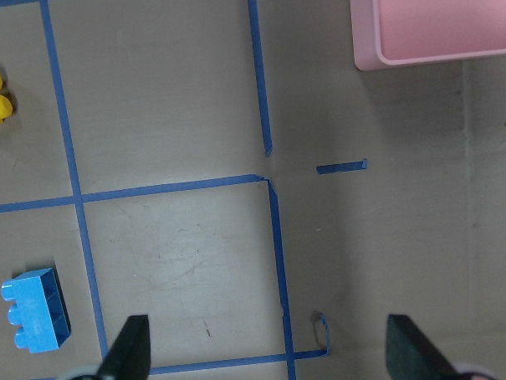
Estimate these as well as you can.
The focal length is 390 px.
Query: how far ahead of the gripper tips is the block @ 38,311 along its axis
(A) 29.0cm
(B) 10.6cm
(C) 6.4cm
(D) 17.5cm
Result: (A)
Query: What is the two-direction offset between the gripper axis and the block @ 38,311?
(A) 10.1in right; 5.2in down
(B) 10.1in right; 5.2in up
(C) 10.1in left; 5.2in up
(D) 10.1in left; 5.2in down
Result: (D)
